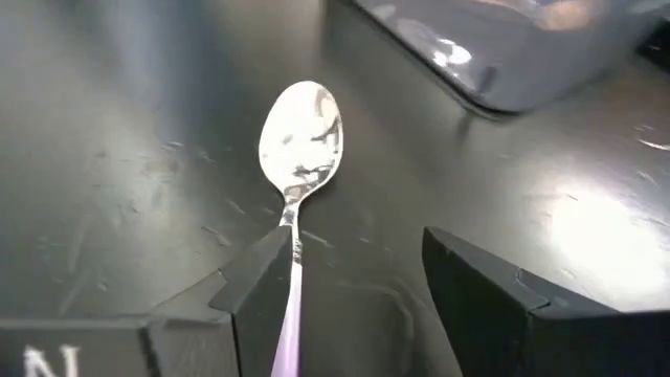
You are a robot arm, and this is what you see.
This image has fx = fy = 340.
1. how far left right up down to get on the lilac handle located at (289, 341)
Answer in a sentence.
To line the gripper up with the lilac handle located at (289, 341), it should move 2.4 cm left and 2.6 cm down.
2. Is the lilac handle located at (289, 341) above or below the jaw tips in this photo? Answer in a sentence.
The lilac handle located at (289, 341) appears below the jaw tips in the photo.
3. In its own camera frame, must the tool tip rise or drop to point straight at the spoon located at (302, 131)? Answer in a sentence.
In my own camera frame, to point at the spoon located at (302, 131) I have to go up.
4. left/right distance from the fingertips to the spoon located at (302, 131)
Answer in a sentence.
Lining my fingers up with the spoon located at (302, 131) takes a sideways move of 2.4 cm left.
